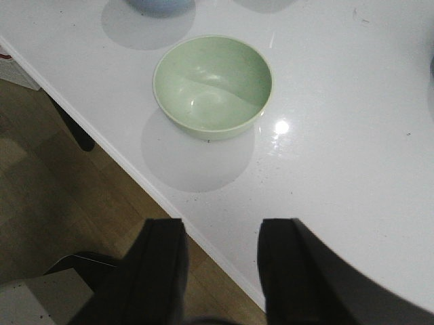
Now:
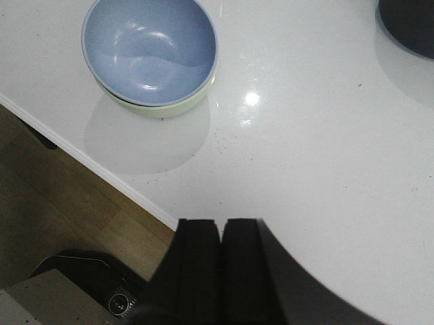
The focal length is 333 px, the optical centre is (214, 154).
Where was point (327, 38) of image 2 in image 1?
[379, 84]
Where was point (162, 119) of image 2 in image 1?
[208, 141]
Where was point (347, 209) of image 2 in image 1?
[384, 259]
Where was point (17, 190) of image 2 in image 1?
[48, 185]
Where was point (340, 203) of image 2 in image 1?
[377, 251]
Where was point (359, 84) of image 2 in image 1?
[408, 134]
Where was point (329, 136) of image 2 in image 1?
[372, 181]
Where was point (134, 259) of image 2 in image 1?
hidden
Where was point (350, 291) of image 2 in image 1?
out of view
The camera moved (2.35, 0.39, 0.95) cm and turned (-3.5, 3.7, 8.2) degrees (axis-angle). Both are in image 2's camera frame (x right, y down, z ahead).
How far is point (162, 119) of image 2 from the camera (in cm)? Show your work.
Match in image 1: (208, 141)
Lens distortion: small
Corrected for the turn = (208, 141) rotated by (3.5, -3.7, -8.2) degrees = (183, 123)
Shift in x = 183 - 162 = 21 px
Pixels from centre = 183 - 214 = -31 px
Depth = (focal length * move right - pixels from centre * move ahead) / shift = (333 * 2.35 - (-31) * 0.95) / 21 = (782.55 - (-29.45)) / 21 = 812 / 21 = 38.7 cm
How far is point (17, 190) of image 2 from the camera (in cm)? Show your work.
Match in image 1: (48, 185)
Lens distortion: small
Corrected for the turn = (48, 185) rotated by (3.5, -3.7, -8.2) degrees = (26, 191)
Shift in x = 26 - 17 = 9 px, too small to triangulate
Depth: about 115.6 cm
